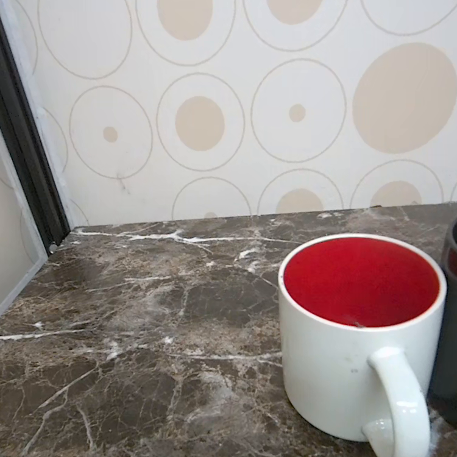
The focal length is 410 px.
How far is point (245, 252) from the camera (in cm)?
41.4
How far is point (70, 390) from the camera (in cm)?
29.2
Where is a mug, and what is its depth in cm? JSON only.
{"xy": [362, 286], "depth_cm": 25.8}
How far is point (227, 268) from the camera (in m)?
0.395
